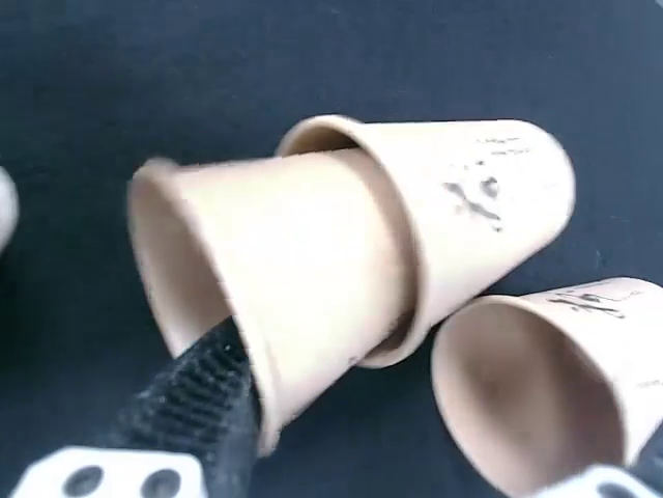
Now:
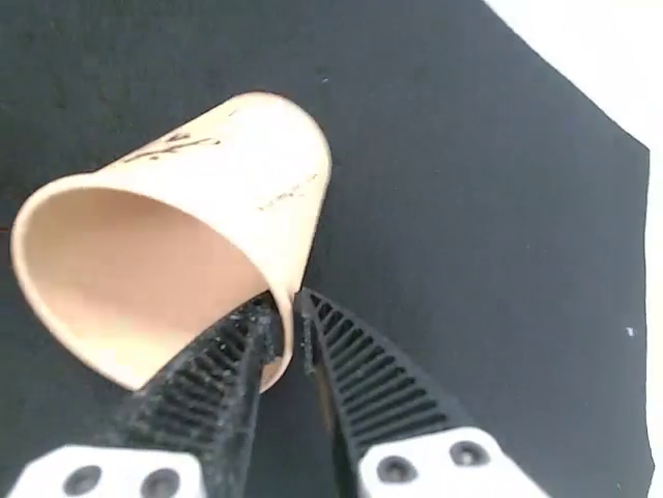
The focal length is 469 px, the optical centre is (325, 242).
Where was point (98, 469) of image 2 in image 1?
on the gripper
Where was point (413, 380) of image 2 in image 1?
on the gripper
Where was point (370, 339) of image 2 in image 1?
on the gripper
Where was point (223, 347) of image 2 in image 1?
on the gripper
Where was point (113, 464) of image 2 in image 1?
on the gripper
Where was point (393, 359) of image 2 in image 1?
on the gripper
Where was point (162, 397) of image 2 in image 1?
on the gripper
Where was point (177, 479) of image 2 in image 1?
on the gripper
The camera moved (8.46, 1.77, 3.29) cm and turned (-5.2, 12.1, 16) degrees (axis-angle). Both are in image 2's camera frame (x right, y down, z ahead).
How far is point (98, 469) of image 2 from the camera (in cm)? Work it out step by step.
Same point in image 1: it moves with the camera, so can't triangulate
Depth by eye ~ 7.4 cm
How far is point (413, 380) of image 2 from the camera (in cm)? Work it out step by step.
Same point in image 1: it moves with the camera, so can't triangulate
Depth by eye ~ 9.7 cm
